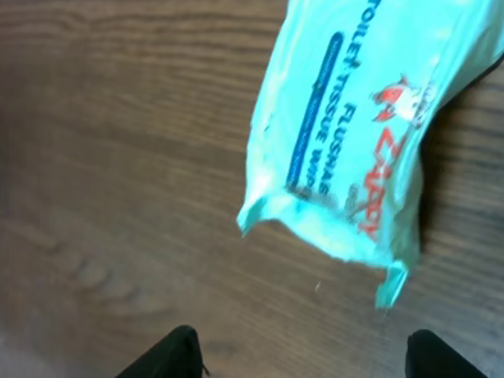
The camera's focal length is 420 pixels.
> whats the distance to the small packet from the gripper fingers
Approx. 81 millimetres.
